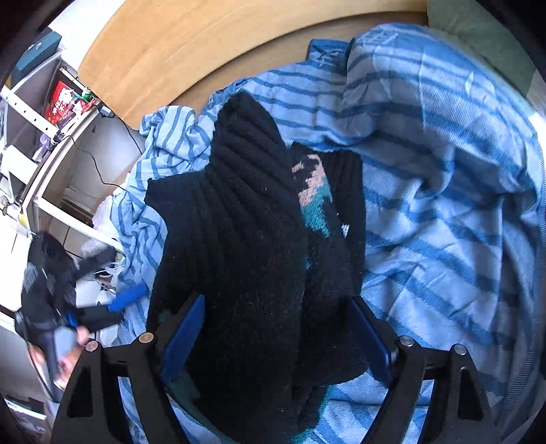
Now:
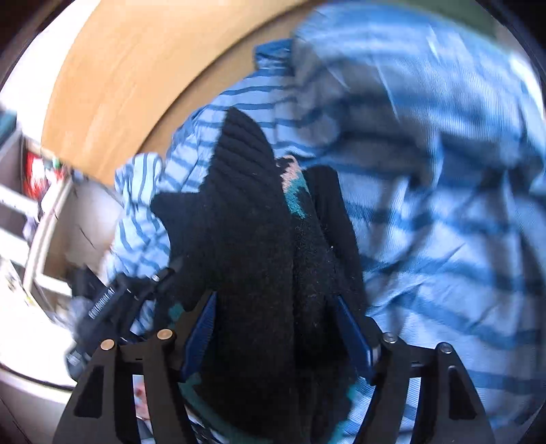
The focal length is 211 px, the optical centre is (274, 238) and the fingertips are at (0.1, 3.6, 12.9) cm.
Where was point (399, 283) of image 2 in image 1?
[400, 256]
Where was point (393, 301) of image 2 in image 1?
[390, 277]
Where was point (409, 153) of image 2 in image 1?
[426, 161]
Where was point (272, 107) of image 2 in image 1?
[315, 95]
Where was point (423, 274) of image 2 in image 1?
[420, 254]
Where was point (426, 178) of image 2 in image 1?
[436, 184]
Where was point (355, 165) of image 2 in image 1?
[379, 160]
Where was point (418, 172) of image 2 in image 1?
[430, 178]
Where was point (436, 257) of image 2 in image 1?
[434, 244]
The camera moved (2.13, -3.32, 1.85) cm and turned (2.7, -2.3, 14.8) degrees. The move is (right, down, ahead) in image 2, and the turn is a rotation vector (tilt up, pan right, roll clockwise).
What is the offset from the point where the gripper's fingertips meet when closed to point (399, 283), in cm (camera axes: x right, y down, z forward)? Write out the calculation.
In image 1: (400, 256)
Lens distortion: too large to triangulate
Depth ≈ 12.6 cm
Right of the camera ≈ 8.8 cm
Down from the camera ≈ 3.2 cm
Offset = (right, down, depth) − fingertips = (8.8, 3.2, 12.6) − (0.1, 3.6, 12.9) = (8.7, -0.4, -0.3) cm
Would the fingertips close on that exact spot? no
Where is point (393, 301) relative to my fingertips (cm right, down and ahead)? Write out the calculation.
In image 1: (390, 277)
Lens distortion: too large to triangulate
Depth ≈ 12.6 cm
Right of the camera ≈ 8.4 cm
Down from the camera ≈ 4.4 cm
Offset = (right, down, depth) − fingertips = (8.4, 4.4, 12.6) − (0.1, 3.6, 12.9) = (8.3, 0.8, -0.3) cm
Would the fingertips close on that exact spot? no
